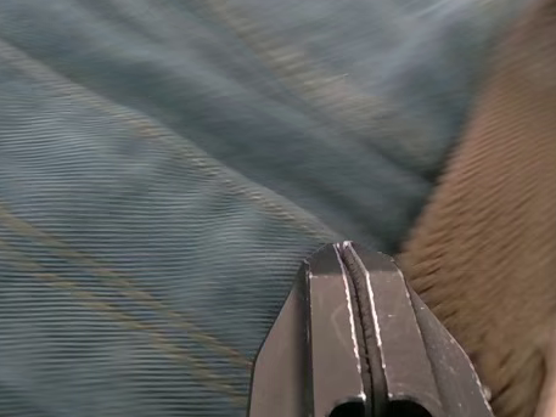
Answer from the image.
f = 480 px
Give me the range from the camera to the spot at pixel [265, 289]. [cm]
9.7cm

Need the farther of the spot at pixel [76, 38] and the spot at pixel [346, 342] from the camera.
the spot at pixel [76, 38]

Of the spot at pixel [539, 321] and the spot at pixel [274, 93], which has the smaller depth?
the spot at pixel [539, 321]

